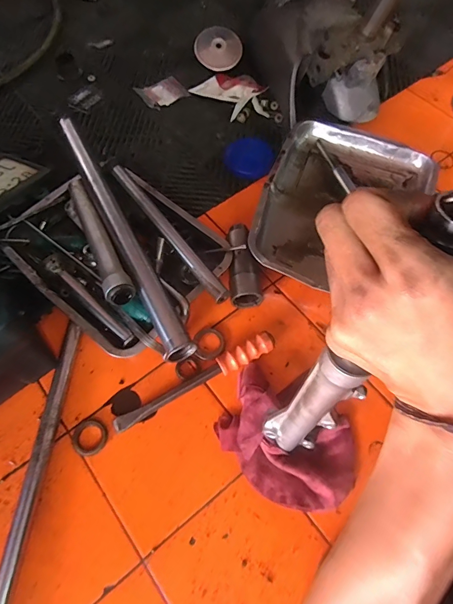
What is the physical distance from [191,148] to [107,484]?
657mm

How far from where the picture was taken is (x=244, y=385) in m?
0.56

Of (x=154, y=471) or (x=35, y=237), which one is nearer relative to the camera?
(x=154, y=471)

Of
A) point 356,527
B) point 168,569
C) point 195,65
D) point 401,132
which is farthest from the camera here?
point 195,65

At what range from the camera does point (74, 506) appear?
1.672 feet

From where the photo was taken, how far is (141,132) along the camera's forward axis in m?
0.83

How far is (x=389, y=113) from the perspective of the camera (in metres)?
0.84

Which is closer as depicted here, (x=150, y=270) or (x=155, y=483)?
(x=155, y=483)

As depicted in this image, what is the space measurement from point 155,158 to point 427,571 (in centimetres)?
79.6

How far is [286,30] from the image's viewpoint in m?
0.79

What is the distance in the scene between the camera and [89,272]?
2.091 feet

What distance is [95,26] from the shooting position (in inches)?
39.23

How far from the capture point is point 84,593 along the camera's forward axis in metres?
0.46

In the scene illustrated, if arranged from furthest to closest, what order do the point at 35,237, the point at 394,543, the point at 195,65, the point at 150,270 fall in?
1. the point at 195,65
2. the point at 35,237
3. the point at 150,270
4. the point at 394,543

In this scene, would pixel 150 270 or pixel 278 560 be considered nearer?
pixel 278 560

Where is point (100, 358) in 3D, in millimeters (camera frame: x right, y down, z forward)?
(-202, 90, 607)

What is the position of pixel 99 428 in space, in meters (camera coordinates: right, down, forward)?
(-0.186, 0.186, 0.554)

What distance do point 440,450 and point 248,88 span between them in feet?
2.87

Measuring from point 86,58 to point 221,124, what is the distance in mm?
394

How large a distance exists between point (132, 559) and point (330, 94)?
0.88 m

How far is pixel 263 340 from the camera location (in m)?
0.58

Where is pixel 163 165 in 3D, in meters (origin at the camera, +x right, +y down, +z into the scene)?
(-0.133, -0.286, 0.792)

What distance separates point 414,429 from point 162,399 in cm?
43.0
